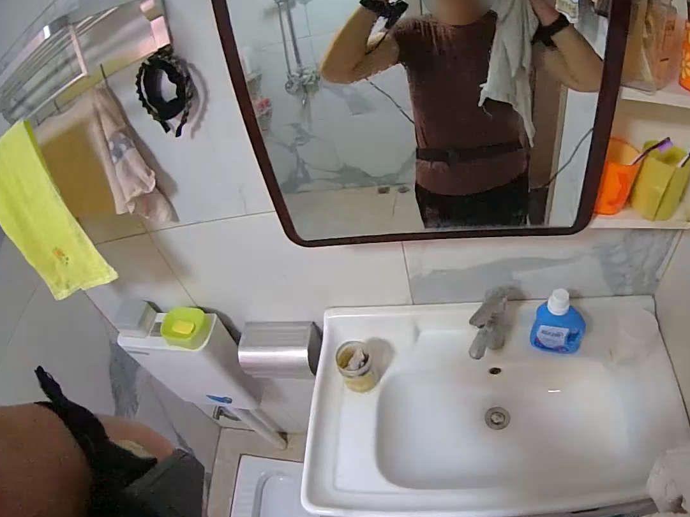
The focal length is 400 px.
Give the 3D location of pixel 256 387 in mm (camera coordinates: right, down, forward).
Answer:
(-293, 384, 1163)

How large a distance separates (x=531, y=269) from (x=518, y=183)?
33.5cm

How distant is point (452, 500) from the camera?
63.8 cm

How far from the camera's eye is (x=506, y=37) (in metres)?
0.689

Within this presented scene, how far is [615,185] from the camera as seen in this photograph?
1.550 feet

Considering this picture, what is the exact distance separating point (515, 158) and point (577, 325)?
1.479ft

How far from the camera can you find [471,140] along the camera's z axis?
90.4 centimetres

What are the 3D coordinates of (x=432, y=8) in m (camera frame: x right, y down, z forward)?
(0.173, -0.650, 0.850)

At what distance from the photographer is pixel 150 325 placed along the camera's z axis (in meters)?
0.995

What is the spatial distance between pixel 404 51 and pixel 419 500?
1041mm

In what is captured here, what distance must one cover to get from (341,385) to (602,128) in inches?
27.67

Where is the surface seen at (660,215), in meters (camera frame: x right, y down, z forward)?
(0.499, -0.086, 0.486)

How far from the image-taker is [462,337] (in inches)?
33.15

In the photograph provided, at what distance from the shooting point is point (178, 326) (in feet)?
3.089

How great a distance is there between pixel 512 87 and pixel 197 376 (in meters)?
1.123

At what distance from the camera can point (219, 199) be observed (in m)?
0.763

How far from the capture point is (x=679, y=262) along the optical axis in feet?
1.919

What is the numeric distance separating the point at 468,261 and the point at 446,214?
1.244 feet
